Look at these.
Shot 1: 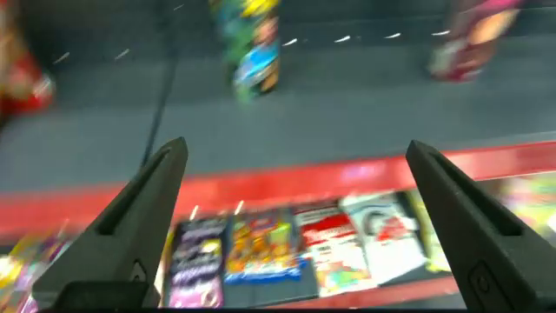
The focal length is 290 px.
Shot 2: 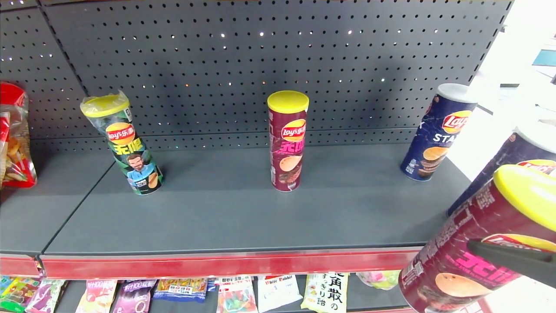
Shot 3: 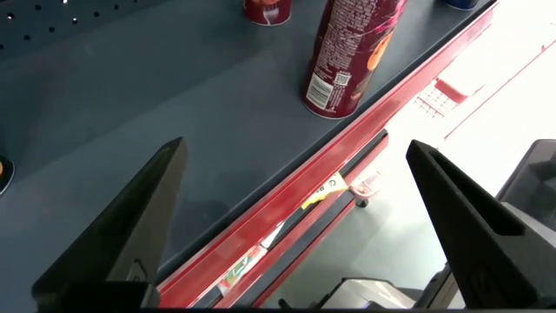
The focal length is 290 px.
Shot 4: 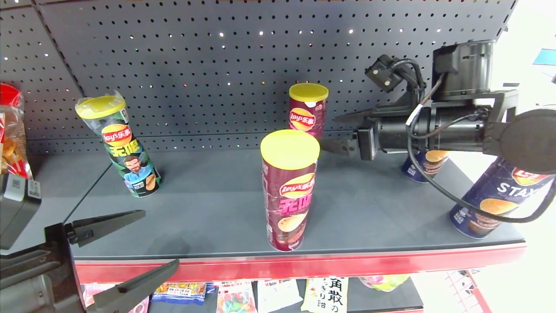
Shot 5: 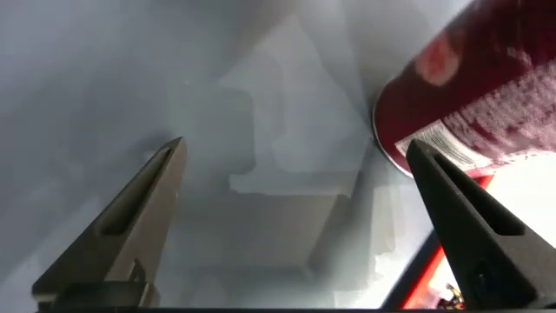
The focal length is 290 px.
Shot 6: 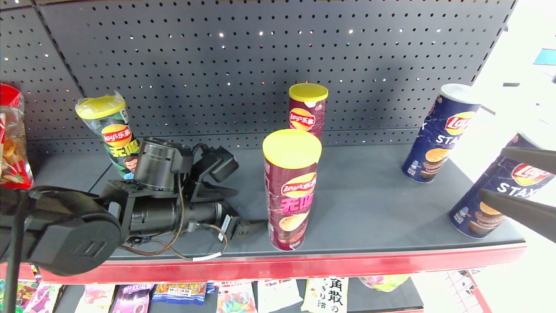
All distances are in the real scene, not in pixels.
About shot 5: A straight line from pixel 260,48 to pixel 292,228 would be 96 mm long.
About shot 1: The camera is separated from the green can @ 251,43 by 338 mm.
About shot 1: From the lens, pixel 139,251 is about 81 mm away.
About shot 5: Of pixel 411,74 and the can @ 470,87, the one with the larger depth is pixel 411,74.
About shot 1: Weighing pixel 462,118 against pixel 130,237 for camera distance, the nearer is pixel 130,237.
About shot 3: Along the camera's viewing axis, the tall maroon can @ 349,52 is 237 mm out.
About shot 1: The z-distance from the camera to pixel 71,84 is 421 mm.
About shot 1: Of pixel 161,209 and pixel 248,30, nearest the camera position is pixel 161,209.
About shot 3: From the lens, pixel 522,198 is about 444 mm away.
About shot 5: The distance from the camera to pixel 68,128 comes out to 137 mm.
